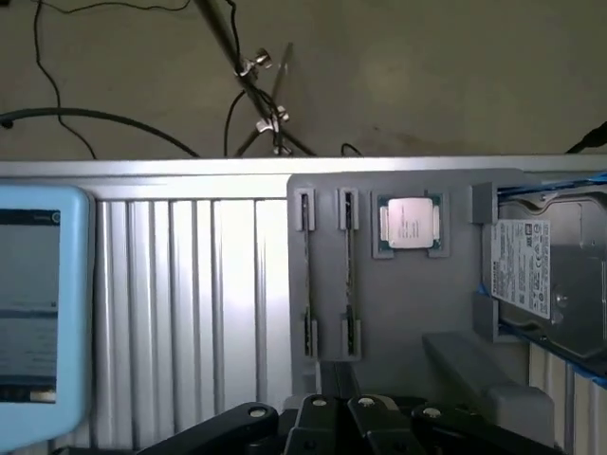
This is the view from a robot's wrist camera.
depth of point <362, 271>
Tell me briefly. It's 327 mm away.
depth of point <478, 353>
Tell me briefly. It's 274 mm away.
depth of point <242, 390>
Tell me briefly. It's 346 mm away.
depth of point <461, 81>
Tell me briefly. It's 1184 mm away.
